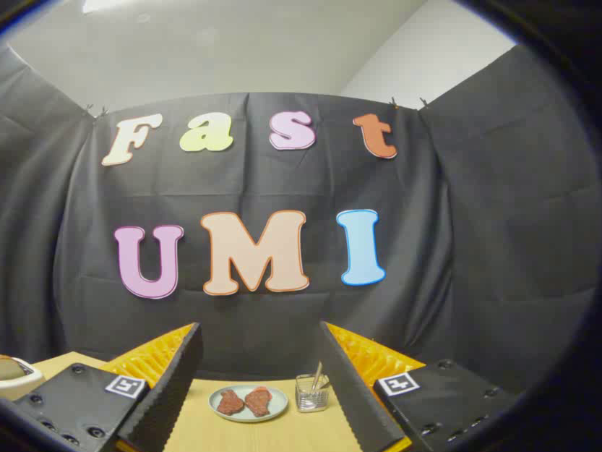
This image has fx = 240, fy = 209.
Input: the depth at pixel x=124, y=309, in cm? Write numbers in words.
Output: Sixty-four centimetres
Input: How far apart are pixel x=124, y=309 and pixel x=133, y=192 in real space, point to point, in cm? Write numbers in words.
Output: Fifty-three centimetres
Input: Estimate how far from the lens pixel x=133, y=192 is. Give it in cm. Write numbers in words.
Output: Seventy-six centimetres
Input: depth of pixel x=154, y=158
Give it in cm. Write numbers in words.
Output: Eighty-two centimetres
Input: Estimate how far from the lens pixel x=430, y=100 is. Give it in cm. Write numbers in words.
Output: Ninety-four centimetres
